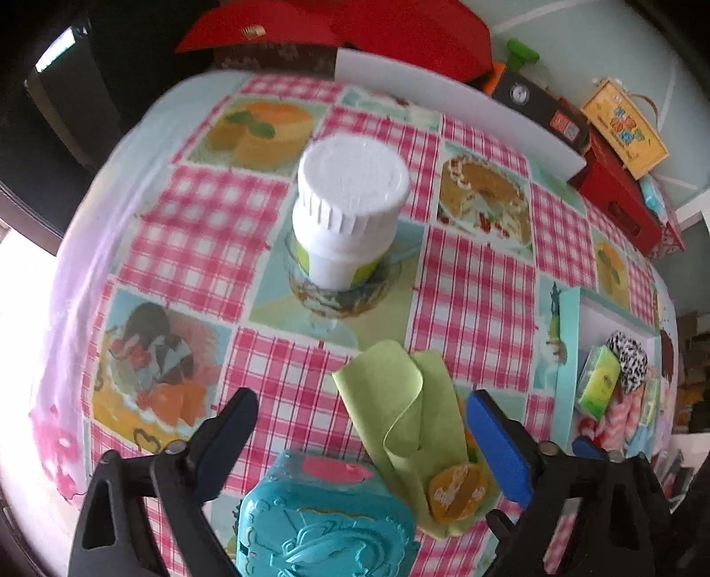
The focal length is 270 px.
Input: Range to the white pill bottle @ x=349, y=213?
Output: 103 millimetres
Input: How far from the camera would you say the folded light-green cloth @ x=402, y=413 is?
Output: 173 millimetres
Input: pixel x=294, y=488 or pixel x=466, y=285 nearer to camera
Output: Pixel x=294, y=488
Input: I'm trying to tell which is farther from the camera, the teal embossed box @ x=326, y=519 or pixel x=479, y=215.
Output: Pixel x=479, y=215
Input: Say how far the folded light-green cloth @ x=402, y=413 is from the teal embossed box @ x=326, y=519.
Output: 96 millimetres
Input: Report the depth value at pixel x=278, y=303.
Output: 191 millimetres
